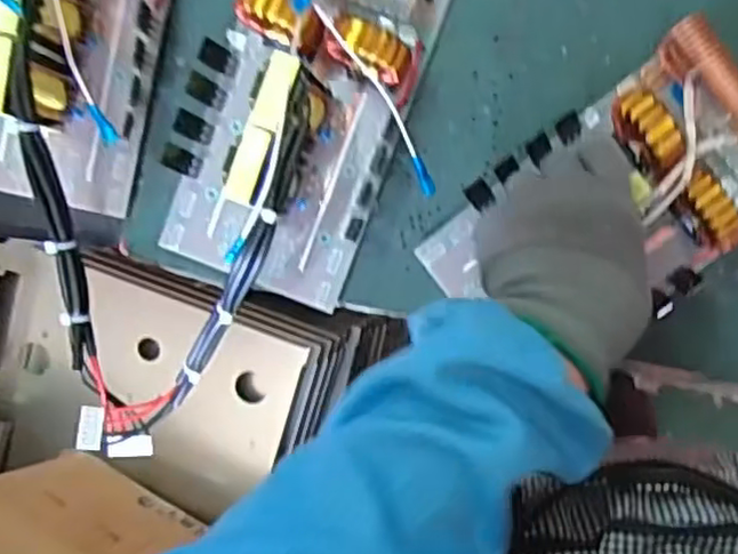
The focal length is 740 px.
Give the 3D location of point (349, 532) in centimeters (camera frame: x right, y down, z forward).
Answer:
(-0.6, 9.6, 27.6)

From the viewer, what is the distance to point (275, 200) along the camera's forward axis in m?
0.478

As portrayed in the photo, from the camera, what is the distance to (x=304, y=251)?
51.8 centimetres

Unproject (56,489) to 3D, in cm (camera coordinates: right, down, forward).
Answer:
(-27.3, 19.7, 73.1)

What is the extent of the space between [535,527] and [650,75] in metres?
0.301

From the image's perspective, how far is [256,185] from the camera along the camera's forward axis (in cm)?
47.9

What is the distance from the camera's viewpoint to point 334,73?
0.528 meters

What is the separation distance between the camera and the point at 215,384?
808 millimetres

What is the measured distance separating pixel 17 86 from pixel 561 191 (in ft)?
1.107

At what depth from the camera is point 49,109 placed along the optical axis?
0.549 meters

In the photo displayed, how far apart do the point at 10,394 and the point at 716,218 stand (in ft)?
2.508

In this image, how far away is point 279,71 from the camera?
18.87 inches

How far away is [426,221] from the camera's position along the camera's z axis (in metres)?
0.508

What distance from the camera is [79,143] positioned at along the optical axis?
569 millimetres

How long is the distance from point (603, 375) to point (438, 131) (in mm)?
241

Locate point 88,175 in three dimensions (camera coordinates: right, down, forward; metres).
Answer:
(-0.179, -0.064, 0.565)
